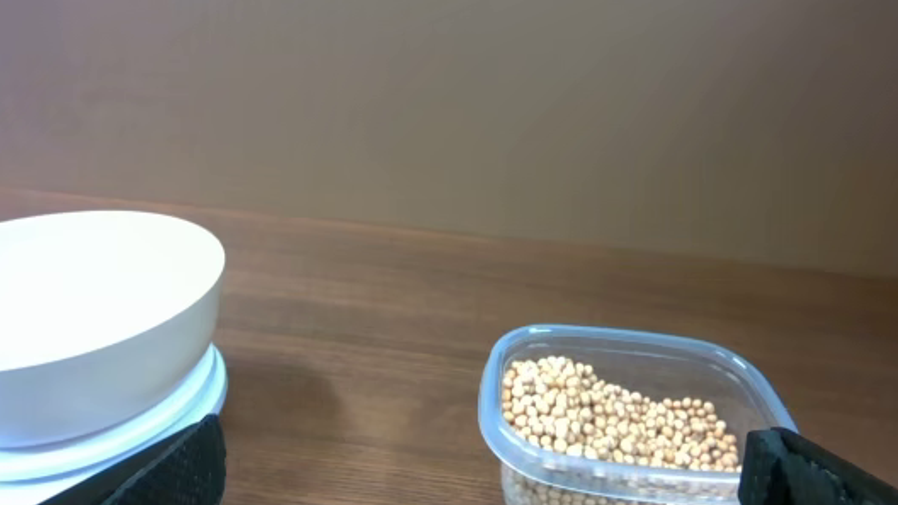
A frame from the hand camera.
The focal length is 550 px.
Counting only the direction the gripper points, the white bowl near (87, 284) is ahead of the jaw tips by 240 mm.
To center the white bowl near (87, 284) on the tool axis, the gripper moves 265 mm to the left and 96 mm down.
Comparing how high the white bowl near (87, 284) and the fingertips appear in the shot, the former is higher.
